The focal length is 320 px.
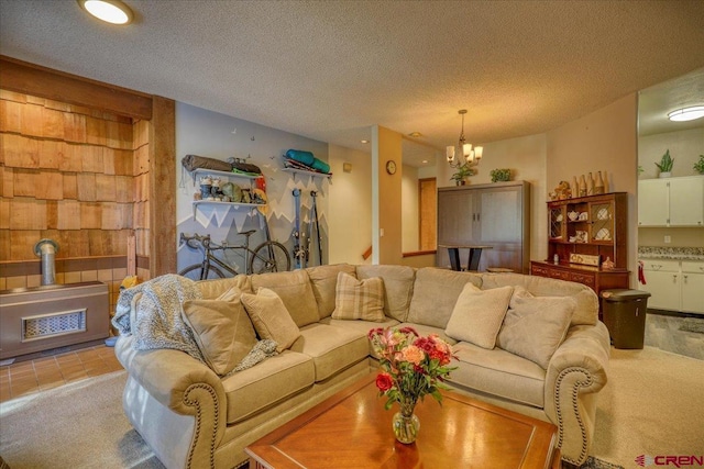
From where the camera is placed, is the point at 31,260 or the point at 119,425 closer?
the point at 119,425

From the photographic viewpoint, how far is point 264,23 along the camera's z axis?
2.19 meters

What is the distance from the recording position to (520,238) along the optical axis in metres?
4.89

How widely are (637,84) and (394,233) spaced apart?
121 inches

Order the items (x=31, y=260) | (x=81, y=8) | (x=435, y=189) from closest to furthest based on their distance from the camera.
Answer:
1. (x=81, y=8)
2. (x=31, y=260)
3. (x=435, y=189)

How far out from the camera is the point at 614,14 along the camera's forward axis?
212 centimetres

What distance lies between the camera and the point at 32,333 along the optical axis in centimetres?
316

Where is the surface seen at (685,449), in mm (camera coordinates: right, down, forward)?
(1953, 1262, 1872)

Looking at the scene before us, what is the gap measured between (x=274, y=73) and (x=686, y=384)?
4.40 meters

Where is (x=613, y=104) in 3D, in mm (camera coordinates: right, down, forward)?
(3024, -1502, 3703)

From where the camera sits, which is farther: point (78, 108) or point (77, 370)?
point (78, 108)

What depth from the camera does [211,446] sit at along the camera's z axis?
155cm

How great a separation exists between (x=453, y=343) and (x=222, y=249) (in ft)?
9.94

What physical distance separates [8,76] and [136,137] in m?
1.27

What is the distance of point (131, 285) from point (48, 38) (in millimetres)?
2259

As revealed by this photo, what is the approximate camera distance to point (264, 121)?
4.25m

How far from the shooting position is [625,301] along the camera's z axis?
3.34m

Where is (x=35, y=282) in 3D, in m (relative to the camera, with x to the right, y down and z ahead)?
(-3.50, 0.54, 3.54)

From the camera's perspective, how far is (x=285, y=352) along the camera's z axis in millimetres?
2150

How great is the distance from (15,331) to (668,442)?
526cm

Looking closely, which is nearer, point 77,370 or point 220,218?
point 77,370

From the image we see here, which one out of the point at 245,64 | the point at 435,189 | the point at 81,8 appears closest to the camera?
the point at 81,8

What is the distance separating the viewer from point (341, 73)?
9.51 feet
